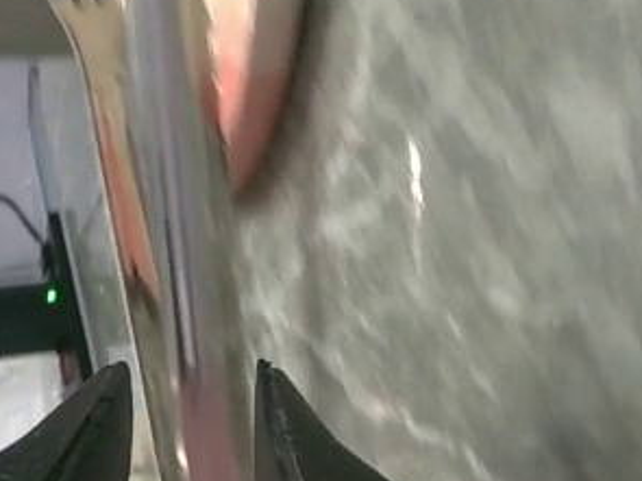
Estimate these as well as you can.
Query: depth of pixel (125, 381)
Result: Pixel (125, 381) sits about 13.4 centimetres away.
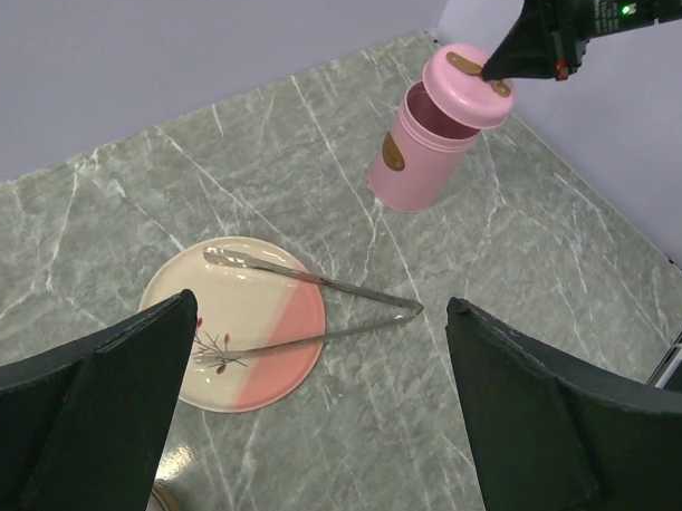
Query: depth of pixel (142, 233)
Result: Pixel (142, 233) sits about 53.5 centimetres away.
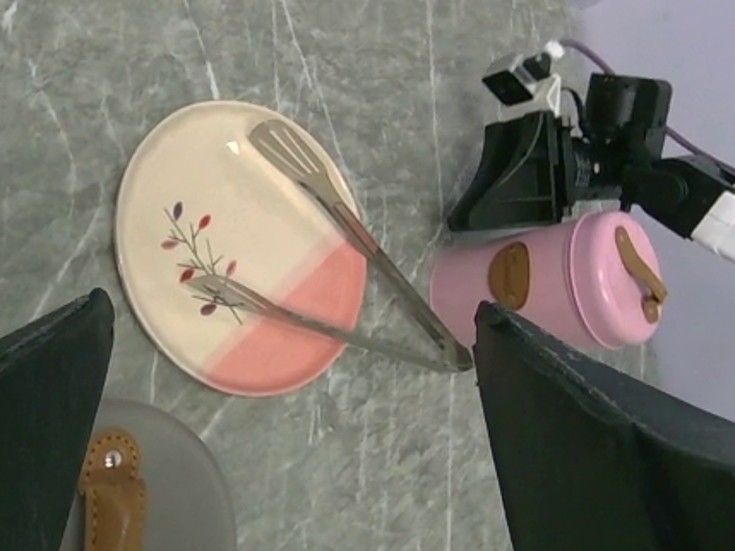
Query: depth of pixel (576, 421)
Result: Pixel (576, 421) sits about 9.4 centimetres away.
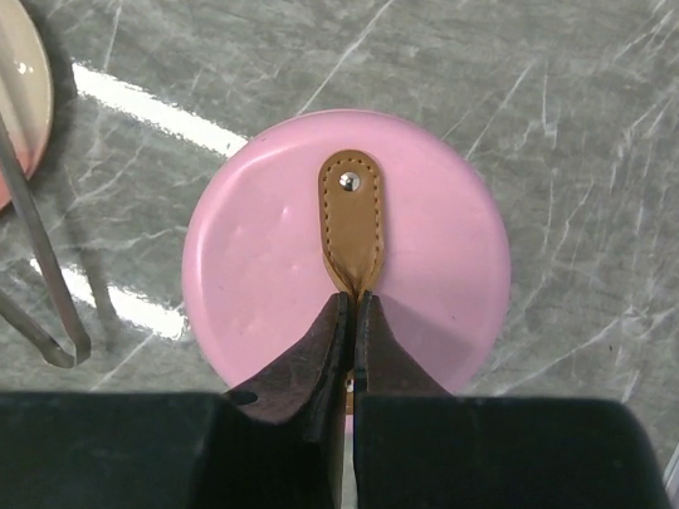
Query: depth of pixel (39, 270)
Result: Pixel (39, 270) sits about 37.6 centimetres away.
